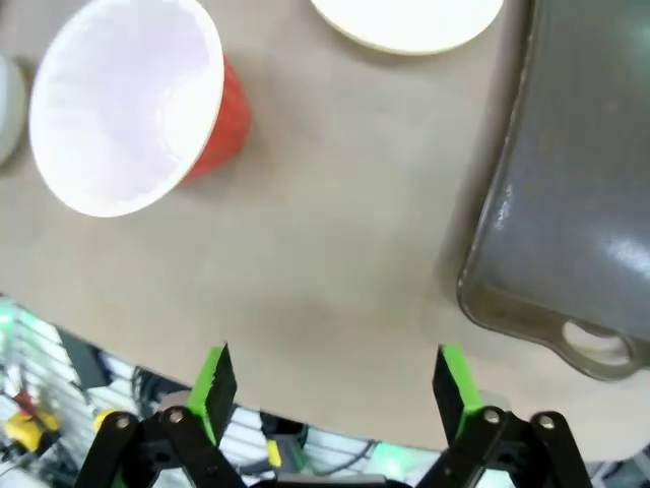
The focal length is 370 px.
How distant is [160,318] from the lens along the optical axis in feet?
0.839

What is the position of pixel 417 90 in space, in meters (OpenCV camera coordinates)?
(0.057, -0.100, 0.211)

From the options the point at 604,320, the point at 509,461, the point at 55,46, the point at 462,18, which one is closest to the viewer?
the point at 509,461

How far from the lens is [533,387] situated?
251 mm

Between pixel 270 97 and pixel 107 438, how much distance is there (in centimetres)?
20.4

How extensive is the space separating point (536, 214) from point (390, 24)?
0.495 ft

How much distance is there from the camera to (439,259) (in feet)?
0.765

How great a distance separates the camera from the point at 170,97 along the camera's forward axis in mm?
213

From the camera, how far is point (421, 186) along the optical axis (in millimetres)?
224

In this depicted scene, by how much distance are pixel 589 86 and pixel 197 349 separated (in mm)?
345

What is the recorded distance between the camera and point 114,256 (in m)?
0.248

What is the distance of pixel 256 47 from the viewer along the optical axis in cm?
21.0

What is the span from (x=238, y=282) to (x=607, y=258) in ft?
0.892

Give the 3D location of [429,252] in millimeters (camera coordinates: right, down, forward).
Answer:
(67, 0, 233)

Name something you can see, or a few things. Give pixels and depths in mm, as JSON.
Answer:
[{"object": "cup", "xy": [132, 106], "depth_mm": 181}, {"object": "tray", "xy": [580, 202], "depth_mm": 213}]

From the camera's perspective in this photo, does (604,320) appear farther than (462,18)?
Yes

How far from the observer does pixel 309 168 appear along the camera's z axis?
0.226 m

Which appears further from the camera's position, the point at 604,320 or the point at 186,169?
the point at 604,320
